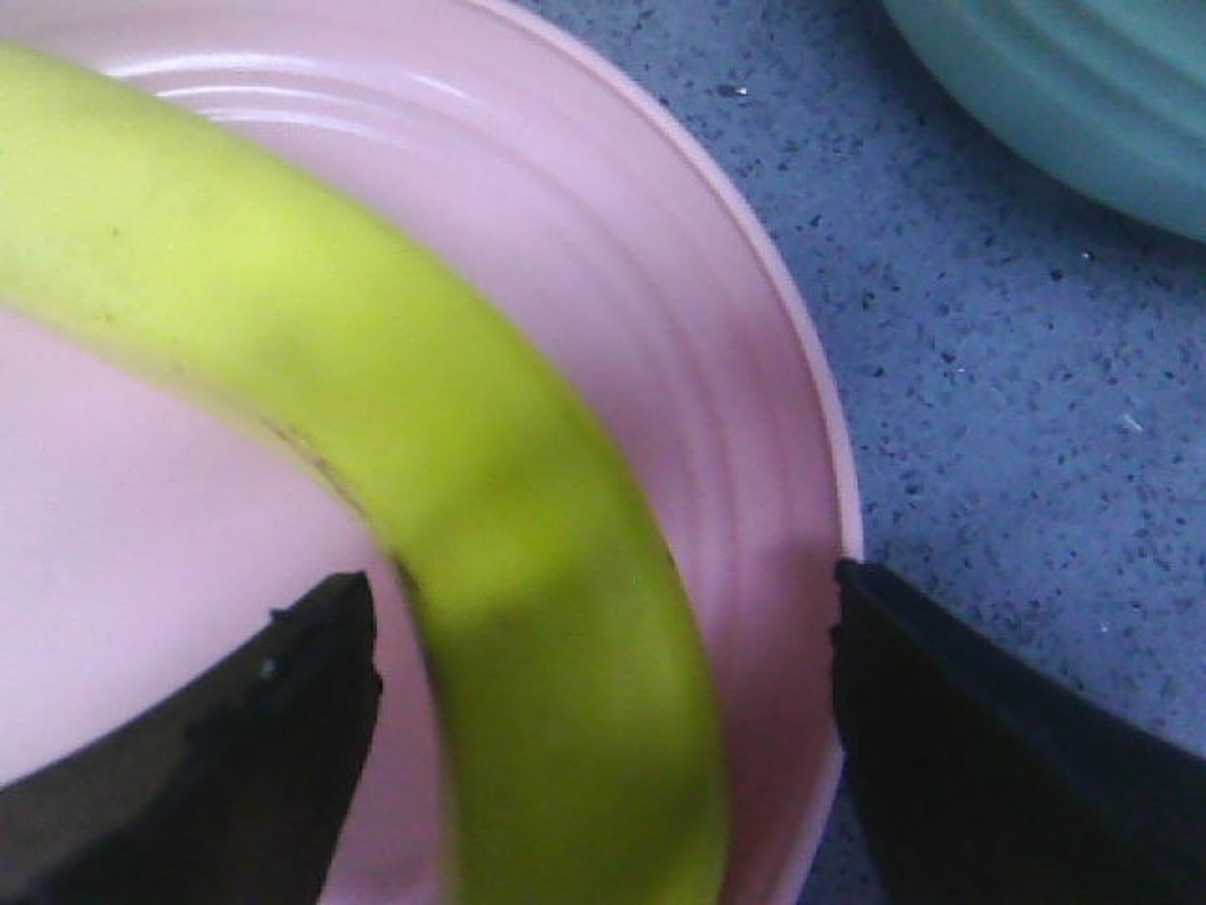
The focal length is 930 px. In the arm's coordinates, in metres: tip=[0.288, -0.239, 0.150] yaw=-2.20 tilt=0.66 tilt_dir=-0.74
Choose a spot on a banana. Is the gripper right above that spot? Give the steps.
Banana: at (473, 474)
Spot straight below the gripper: (601, 679)
Gap right in the image ≈ -0.018 m
Gap up in the image ≈ 0.024 m
Image right, in the arm's axes = (cos(yaw), sin(yaw)) = (cos(-2.20), sin(-2.20)) = (-0.589, -0.808)
Image up, in the arm's axes = (-sin(yaw), cos(yaw)) = (0.808, -0.589)
Move = gap right × image right + gap up × image up = -0.018 × (-0.589, -0.808) + 0.024 × (0.808, -0.589) = (0.030, 0.000) m
New position = tip + move = (0.288, -0.239) + (0.030, 0.000) = (0.318, -0.239) m
Length of the move = √(0.030² + 0.000²) = 0.030 m
Lined up (within 0.02 m)? 0.030 ≥ 0.02, so no
